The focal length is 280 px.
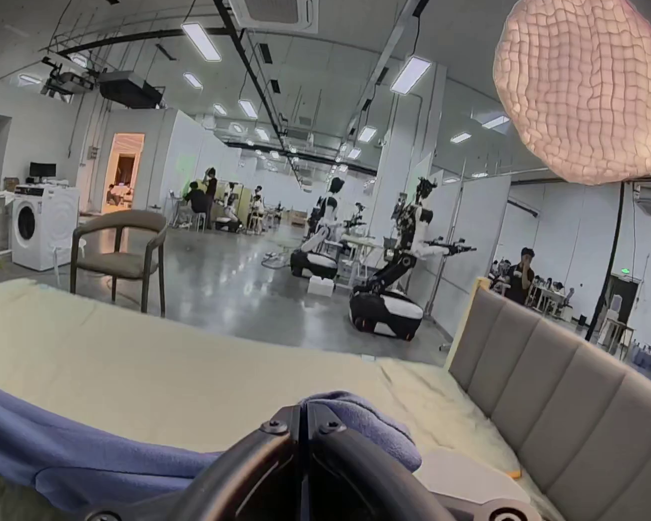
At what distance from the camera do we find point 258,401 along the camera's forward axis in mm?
618

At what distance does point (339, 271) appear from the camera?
472.5 cm

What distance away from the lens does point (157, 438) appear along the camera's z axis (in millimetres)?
408

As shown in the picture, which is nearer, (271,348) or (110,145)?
(271,348)

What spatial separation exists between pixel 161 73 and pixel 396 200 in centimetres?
709.0

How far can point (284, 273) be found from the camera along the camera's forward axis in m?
4.18

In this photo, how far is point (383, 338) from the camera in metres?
2.52

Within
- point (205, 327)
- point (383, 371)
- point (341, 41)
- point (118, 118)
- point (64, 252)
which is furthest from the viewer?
point (118, 118)

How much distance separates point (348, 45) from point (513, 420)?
280.62 inches

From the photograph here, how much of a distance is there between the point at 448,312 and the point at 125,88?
7.77 m

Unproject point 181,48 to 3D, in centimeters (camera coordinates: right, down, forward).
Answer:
(-353.3, -554.5, 536.7)

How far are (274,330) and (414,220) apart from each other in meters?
1.54

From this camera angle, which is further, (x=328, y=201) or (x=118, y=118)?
(x=118, y=118)

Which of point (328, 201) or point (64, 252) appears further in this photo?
point (328, 201)

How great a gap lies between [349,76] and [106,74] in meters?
5.93

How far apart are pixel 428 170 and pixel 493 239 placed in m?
1.50

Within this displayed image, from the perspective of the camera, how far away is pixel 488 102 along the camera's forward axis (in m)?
5.81

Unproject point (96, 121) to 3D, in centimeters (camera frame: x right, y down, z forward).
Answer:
(-598.8, -391.1, 533.5)

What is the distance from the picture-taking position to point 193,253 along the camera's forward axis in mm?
4320

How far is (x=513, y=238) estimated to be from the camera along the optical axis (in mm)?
8161

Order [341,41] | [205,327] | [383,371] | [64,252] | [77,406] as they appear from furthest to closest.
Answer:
[341,41] → [64,252] → [205,327] → [383,371] → [77,406]

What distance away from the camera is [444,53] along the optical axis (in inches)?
184.22

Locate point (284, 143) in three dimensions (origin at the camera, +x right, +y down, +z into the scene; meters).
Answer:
(-1.124, -3.319, 7.559)
